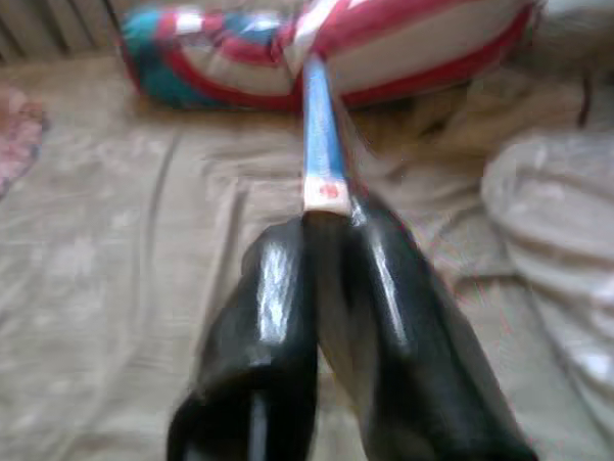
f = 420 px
Give the depth of the surface at x=152, y=269 relative to the camera. Answer in centimeters.
60 centimetres
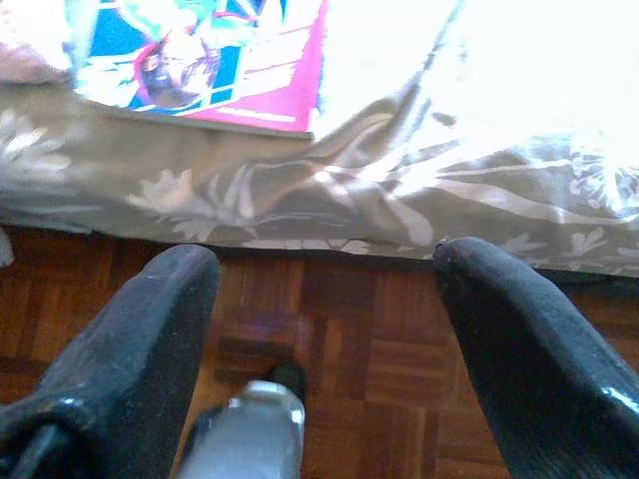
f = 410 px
Give the depth of the parquet floor at x=349, y=349 relative to the camera. Answer in centimeters.
71 centimetres
